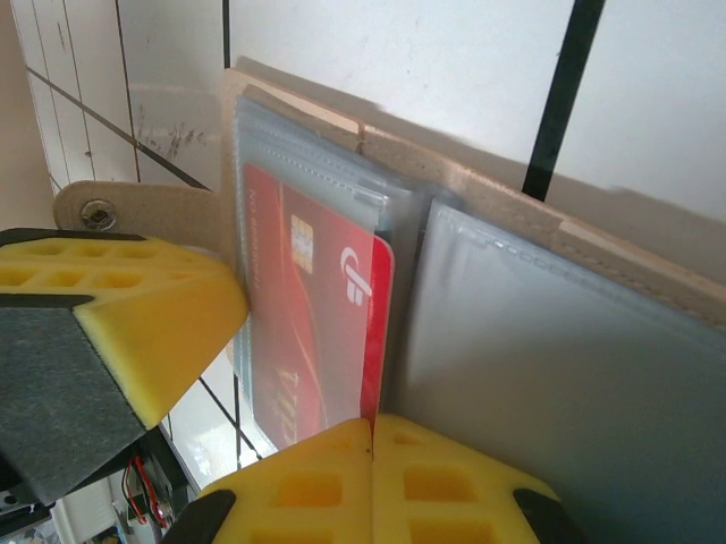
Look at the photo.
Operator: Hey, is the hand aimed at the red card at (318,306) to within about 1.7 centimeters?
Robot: no
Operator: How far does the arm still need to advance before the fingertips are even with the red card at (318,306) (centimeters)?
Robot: approximately 1.3 centimeters
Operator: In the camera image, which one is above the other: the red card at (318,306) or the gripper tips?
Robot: the red card at (318,306)
